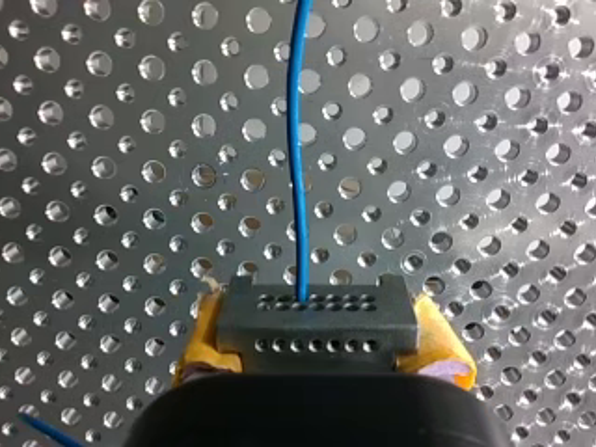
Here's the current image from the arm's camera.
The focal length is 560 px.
Question: What's the distance from my viewpoint to the dark connector located at [319, 321], in centimeters? Leave out the unit.
Answer: 11.7

Question: Give the depth of the perforated bench located at [51, 140] relative to the camera. In centimeters, please. Leave out the unit.
Answer: 22.7

Question: farther from camera: the spot at pixel [380, 352] or the spot at pixel [375, 252]?
Answer: spot at pixel [375, 252]

Question: The dark connector located at [319, 321] is how far from the perforated bench located at [51, 140], in centimeters? Leave out the unit.
Answer: 16.0

